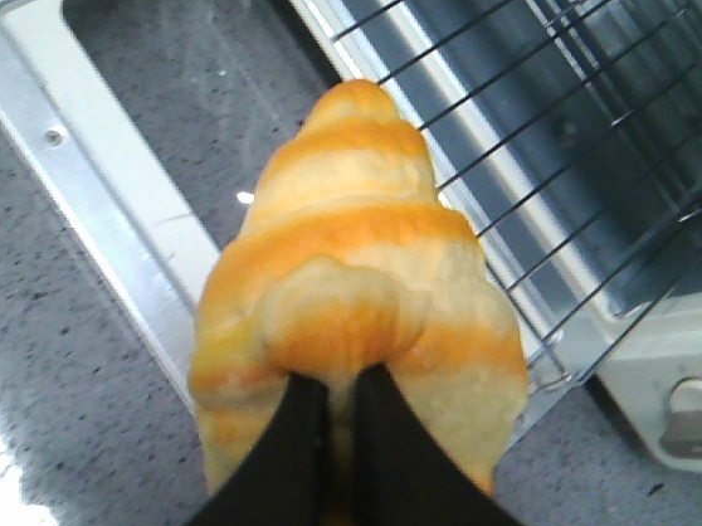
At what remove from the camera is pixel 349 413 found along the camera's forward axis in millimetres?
107

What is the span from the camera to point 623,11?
1.103 ft

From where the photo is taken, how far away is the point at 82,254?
25.4cm

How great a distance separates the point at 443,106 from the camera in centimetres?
28.2

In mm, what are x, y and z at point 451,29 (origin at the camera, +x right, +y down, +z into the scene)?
(47, -111, 292)

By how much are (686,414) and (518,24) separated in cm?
19.7

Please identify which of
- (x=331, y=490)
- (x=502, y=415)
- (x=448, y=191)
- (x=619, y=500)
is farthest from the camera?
(x=619, y=500)

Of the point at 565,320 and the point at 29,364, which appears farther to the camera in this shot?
the point at 565,320

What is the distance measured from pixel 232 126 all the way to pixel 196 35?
0.154 ft

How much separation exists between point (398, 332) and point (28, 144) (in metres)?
0.174

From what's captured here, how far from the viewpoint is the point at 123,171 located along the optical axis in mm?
233

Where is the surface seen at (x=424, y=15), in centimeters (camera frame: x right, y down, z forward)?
(3.4, -11.6, 28.8)

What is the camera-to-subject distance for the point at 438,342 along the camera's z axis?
4.75 inches

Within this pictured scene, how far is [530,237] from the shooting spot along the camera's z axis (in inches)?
11.17

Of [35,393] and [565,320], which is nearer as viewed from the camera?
[35,393]

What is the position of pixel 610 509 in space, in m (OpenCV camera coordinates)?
(0.131, 0.124, 0.319)

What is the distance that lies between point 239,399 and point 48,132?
0.160 meters

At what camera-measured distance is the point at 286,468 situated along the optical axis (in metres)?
0.080

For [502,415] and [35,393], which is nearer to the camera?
[502,415]

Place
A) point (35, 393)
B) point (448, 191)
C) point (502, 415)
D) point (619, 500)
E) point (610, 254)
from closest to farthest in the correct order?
point (502, 415) < point (35, 393) < point (448, 191) < point (610, 254) < point (619, 500)

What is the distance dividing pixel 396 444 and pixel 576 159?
0.838 ft

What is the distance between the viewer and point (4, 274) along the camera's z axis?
0.242 metres

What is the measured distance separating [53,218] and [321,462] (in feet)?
0.670
